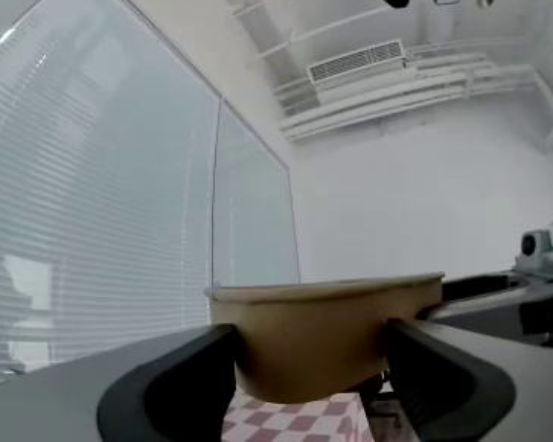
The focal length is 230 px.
What depth would a depth sensor at the camera report for the point at 159,142 (m)? No need to be exact. 0.9 m
Estimate depth: the point at 457,95. Answer in m. No need to be exact. 1.5 m
Depth order question: does the point at 262,276 come after the point at 294,255 going away from the camera? no
I wonder if the point at 206,125 is further away from the camera than the point at 520,137. no
Determine the distance from the point at 457,95 to the point at 520,137. Answer in m. No need to be exact. 0.8 m
The point at 369,108 — depth (m)? No need to be exact. 1.8 m
